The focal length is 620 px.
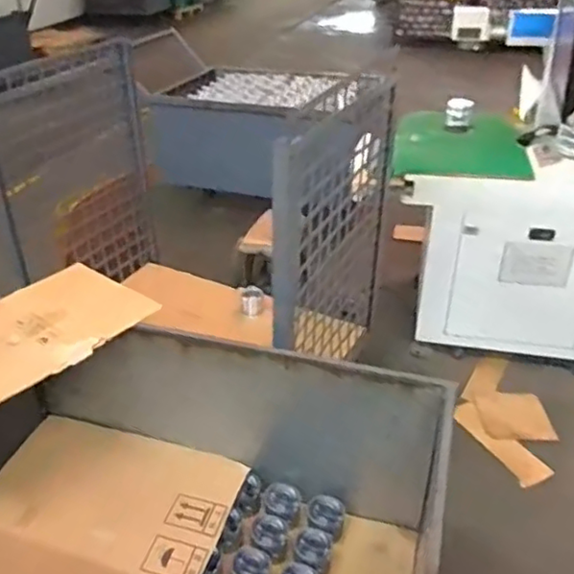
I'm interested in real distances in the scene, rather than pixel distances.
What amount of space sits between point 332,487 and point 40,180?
1459 mm

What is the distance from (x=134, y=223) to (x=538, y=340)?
172.2 centimetres

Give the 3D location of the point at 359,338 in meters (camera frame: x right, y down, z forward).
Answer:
(0.263, 0.194, 2.333)

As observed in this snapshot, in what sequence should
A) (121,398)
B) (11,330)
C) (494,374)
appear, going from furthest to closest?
1. (494,374)
2. (121,398)
3. (11,330)

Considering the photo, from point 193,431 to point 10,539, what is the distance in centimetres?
51.6

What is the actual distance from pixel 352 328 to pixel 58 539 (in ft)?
4.046

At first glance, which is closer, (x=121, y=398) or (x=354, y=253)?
(x=121, y=398)

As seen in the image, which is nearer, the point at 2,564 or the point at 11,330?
the point at 2,564

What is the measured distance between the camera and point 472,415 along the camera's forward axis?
7.270 ft

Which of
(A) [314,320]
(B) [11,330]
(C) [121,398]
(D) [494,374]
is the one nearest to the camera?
(B) [11,330]

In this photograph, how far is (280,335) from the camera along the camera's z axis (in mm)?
1664

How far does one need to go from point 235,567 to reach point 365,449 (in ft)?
1.385

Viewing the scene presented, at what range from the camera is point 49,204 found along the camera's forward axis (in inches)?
88.75

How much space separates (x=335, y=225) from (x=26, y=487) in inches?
43.00

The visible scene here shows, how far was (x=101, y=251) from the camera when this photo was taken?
8.368ft

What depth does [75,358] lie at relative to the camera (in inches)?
55.62

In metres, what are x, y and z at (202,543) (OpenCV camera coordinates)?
(-0.201, 0.603, 1.438)

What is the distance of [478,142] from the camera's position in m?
2.537

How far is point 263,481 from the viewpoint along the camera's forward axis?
5.486 feet

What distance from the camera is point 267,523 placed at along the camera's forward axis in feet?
5.143

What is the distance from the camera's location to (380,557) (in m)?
1.530

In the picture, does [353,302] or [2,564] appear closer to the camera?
[2,564]

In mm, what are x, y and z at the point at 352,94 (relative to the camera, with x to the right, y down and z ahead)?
(159, -475, 1571)
